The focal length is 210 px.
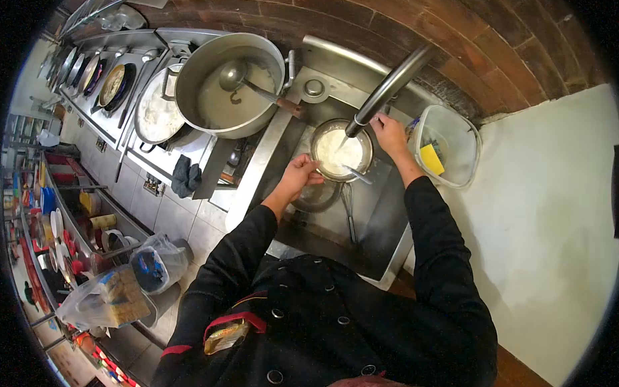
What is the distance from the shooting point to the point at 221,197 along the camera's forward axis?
5.088ft

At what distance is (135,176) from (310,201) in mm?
1678

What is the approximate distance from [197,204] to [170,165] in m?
0.871

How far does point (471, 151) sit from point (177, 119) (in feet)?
3.362

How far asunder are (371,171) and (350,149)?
1.750 ft

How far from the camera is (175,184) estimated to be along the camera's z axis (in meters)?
0.682

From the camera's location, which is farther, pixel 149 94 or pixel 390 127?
pixel 149 94

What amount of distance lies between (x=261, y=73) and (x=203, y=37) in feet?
1.197

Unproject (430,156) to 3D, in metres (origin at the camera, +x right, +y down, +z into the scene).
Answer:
(0.387, -0.119, 0.571)

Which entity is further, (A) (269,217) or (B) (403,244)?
(B) (403,244)

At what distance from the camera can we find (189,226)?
1461mm

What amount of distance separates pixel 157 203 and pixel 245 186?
1.398m

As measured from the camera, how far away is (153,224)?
143.7 cm

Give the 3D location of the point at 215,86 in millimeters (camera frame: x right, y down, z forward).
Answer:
(-352, -393, 631)

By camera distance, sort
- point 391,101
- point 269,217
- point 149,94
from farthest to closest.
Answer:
point 149,94, point 391,101, point 269,217

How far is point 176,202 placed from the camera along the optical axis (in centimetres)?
146.2

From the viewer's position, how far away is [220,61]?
1.907ft

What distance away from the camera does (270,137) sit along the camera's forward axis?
629 mm

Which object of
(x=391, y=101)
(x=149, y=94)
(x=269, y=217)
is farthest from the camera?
(x=149, y=94)

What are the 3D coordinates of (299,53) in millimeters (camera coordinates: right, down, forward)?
(-38, -492, 600)

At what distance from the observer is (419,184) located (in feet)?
1.345

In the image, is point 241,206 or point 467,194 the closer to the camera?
point 467,194

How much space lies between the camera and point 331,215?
1.008m
